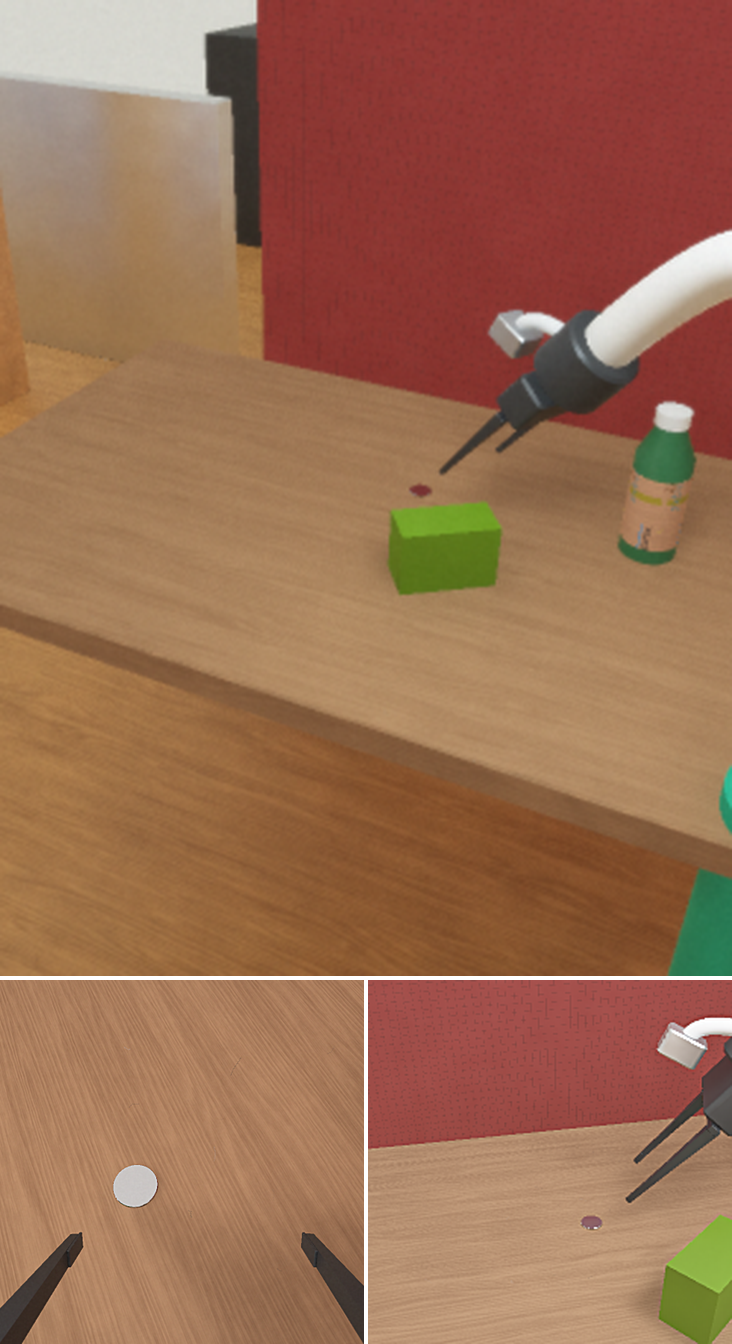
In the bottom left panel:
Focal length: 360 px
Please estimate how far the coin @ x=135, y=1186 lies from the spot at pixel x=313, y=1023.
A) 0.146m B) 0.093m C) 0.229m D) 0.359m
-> A
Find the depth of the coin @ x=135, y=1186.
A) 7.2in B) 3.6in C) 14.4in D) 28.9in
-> A
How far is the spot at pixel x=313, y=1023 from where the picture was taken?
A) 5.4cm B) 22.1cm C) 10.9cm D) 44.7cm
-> B
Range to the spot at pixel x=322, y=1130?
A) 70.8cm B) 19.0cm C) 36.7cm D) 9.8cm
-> B
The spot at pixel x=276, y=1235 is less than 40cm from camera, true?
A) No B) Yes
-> B
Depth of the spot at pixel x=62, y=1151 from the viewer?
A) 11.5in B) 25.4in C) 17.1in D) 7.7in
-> D
